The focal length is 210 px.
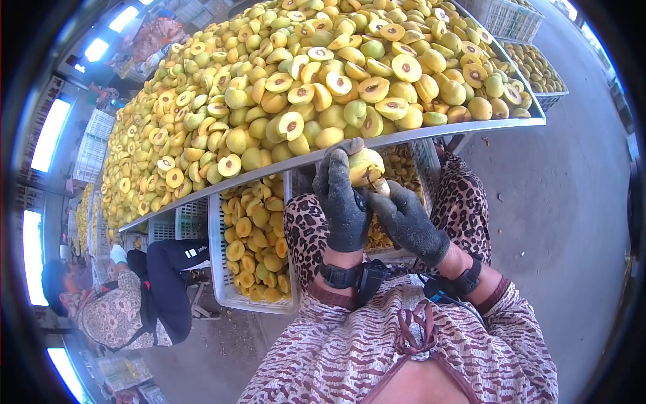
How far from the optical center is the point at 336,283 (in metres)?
0.296

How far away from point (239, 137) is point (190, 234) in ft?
2.247

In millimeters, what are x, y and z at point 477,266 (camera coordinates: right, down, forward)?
(215, 84, 235)

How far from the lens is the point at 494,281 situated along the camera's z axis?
0.221m

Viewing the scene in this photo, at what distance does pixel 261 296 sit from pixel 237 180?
0.436 meters

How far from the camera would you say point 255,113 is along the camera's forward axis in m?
0.457

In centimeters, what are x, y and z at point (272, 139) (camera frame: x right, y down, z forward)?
(-13.3, -16.0, 44.7)

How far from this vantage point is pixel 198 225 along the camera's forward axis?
3.095ft

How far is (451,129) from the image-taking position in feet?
1.181

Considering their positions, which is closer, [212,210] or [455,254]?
[455,254]

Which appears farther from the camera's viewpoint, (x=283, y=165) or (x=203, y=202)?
(x=203, y=202)

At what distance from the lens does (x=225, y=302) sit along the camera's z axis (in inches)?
25.51

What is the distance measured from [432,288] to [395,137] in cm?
29.8

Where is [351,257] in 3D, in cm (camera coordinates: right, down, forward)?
(3.2, 7.2, 29.7)

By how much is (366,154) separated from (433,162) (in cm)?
37.2

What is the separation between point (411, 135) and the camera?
1.274 feet

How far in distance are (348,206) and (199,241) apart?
0.842m

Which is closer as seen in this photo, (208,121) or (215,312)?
(208,121)

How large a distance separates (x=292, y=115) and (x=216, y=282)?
650 mm

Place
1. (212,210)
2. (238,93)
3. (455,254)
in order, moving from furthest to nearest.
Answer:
(212,210) > (238,93) > (455,254)

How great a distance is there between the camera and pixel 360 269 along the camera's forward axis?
0.302 m

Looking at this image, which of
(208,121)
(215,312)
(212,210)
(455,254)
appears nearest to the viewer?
(455,254)

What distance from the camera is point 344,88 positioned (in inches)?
15.17
